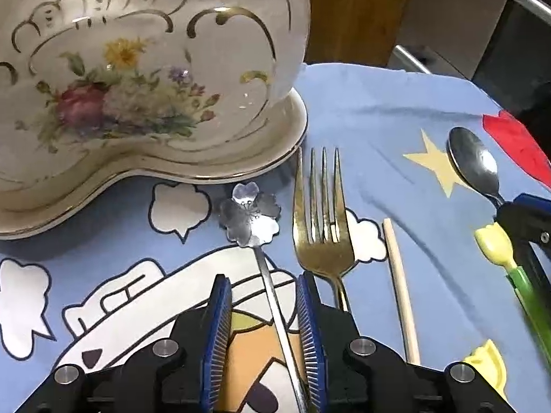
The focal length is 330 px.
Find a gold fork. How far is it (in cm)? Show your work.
Pixel: (322, 225)
Edges: (292, 236), (348, 226)
Apparent span = √((348 − 292)² + (236 − 226)²) = 57 px
Physical span ≈ 2.7 cm
Distance from the camera = focal length × physical span / apparent span = 330 × 2.7 / 57 = 15.6 cm
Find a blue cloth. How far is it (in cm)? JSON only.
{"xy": [373, 107], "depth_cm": 20.3}
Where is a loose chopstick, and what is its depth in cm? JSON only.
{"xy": [400, 279], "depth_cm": 13.5}
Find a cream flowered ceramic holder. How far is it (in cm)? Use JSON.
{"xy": [93, 63], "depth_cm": 8.5}
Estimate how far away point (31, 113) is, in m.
0.083
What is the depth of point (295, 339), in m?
0.120
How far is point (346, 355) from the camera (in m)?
0.077
